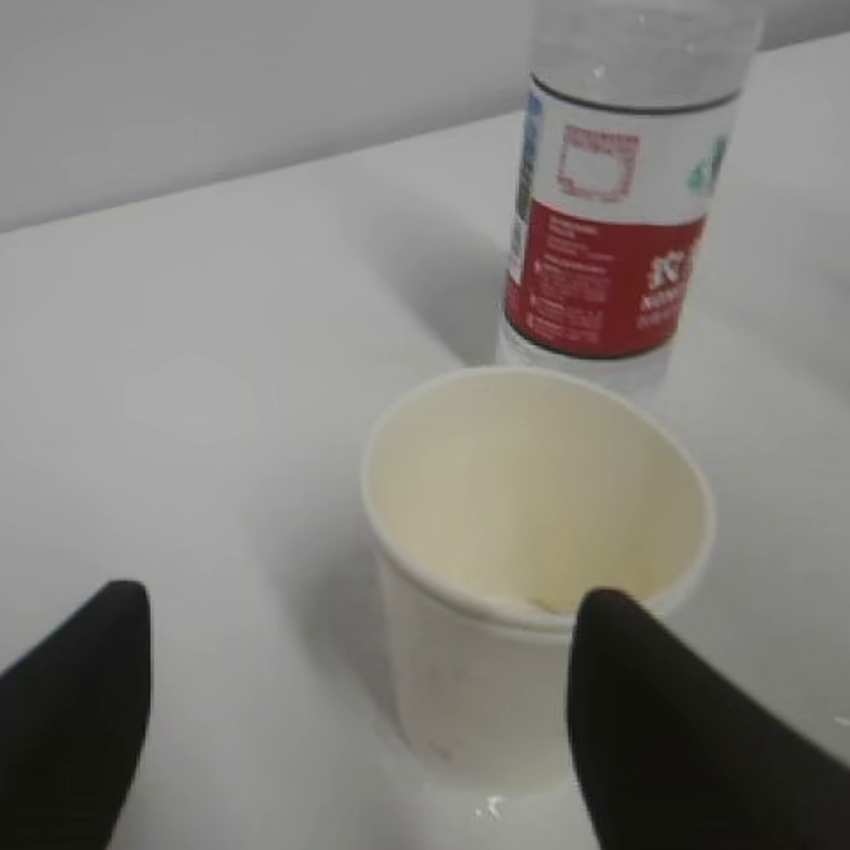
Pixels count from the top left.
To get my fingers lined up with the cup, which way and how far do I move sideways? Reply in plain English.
Relative to the jaws, the side-to-side position of the cup is 4.6 centimeters to the right.
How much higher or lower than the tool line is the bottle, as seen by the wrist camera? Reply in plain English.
The up/down offset of the bottle from the tool axis, in the gripper frame, is 1.8 centimeters up.
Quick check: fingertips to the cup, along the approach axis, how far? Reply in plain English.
The forward distance from the fingertips along the approach axis to the cup is 10.0 centimeters.
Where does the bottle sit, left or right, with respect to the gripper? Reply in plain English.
Relative to my fingers, the bottle is on my right.
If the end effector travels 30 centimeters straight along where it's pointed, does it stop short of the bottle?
nope
